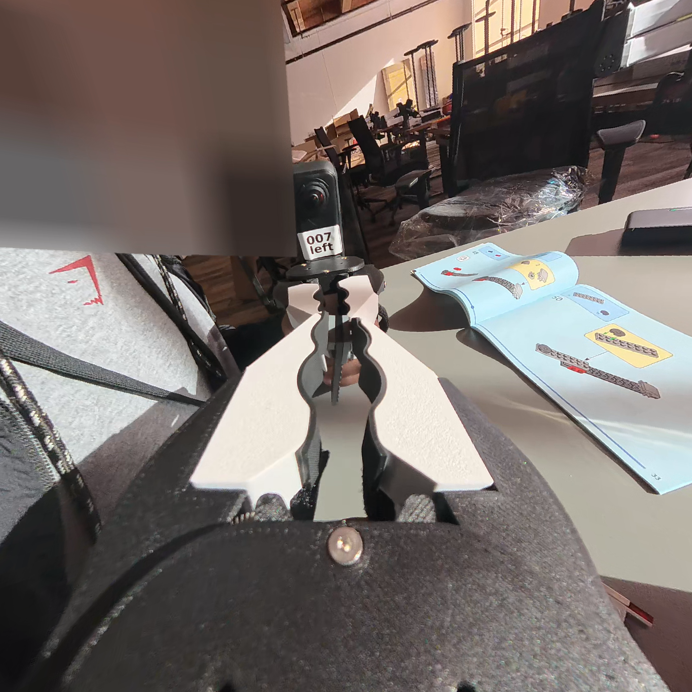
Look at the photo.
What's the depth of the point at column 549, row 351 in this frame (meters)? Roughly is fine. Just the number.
0.27
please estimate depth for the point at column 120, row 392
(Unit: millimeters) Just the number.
176
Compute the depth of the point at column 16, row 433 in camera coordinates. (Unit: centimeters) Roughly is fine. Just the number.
12
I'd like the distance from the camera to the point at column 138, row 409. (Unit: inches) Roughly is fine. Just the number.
7
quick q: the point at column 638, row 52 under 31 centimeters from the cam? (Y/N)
N
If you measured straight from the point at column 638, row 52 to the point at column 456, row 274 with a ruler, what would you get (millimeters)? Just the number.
984
